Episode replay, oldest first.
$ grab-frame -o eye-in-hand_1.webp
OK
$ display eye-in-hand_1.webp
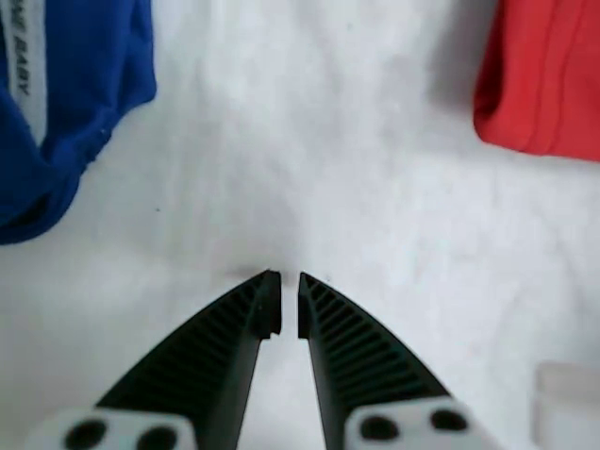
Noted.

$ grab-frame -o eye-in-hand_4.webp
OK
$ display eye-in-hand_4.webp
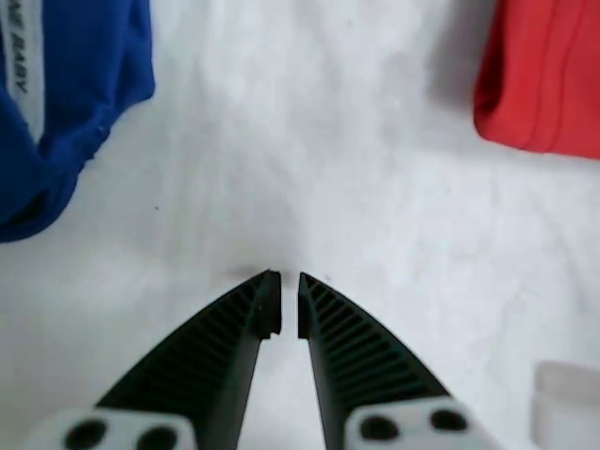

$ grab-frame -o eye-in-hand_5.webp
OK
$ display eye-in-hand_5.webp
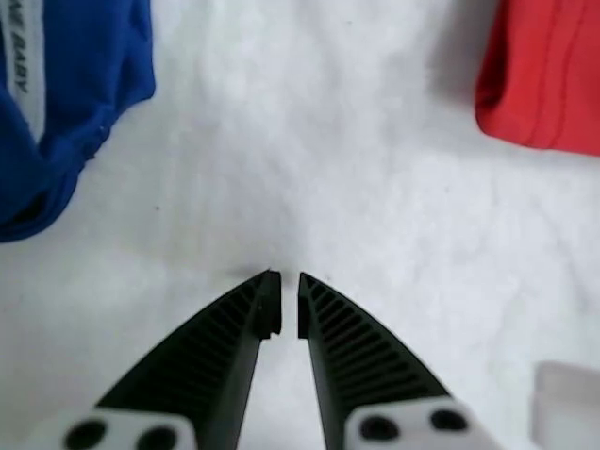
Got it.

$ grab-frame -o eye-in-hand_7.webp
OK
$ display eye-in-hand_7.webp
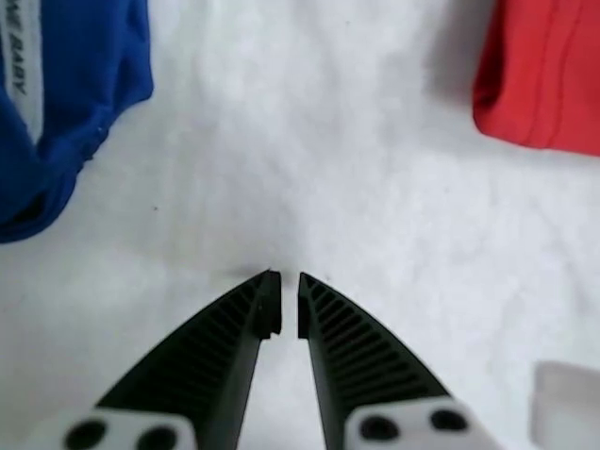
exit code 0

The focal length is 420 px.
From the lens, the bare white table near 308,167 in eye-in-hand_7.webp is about 11.8 centimetres away.
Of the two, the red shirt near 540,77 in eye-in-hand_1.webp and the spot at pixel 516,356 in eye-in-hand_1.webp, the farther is the spot at pixel 516,356 in eye-in-hand_1.webp.
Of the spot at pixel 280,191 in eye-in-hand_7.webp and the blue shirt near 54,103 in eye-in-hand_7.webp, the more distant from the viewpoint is the spot at pixel 280,191 in eye-in-hand_7.webp.
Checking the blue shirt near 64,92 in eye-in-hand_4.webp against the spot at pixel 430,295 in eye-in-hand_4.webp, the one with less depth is the blue shirt near 64,92 in eye-in-hand_4.webp.
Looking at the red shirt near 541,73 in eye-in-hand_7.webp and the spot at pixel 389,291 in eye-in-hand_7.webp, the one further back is the spot at pixel 389,291 in eye-in-hand_7.webp.
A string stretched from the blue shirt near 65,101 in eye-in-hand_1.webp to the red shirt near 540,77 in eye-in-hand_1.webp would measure 10.9 centimetres.
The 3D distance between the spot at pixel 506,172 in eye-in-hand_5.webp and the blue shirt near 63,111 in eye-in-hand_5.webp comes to 11.3 centimetres.
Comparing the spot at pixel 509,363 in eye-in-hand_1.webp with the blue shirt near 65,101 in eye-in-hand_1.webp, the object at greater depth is the spot at pixel 509,363 in eye-in-hand_1.webp.
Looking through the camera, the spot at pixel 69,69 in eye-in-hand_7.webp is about 9.7 centimetres away.
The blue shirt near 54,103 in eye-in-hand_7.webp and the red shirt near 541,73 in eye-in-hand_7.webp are 11.2 centimetres apart.
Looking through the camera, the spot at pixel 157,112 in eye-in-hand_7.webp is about 11.4 centimetres away.
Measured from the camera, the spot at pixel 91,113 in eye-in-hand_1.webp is 9.8 centimetres away.
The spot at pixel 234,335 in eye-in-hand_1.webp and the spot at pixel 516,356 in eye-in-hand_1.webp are 9.3 centimetres apart.
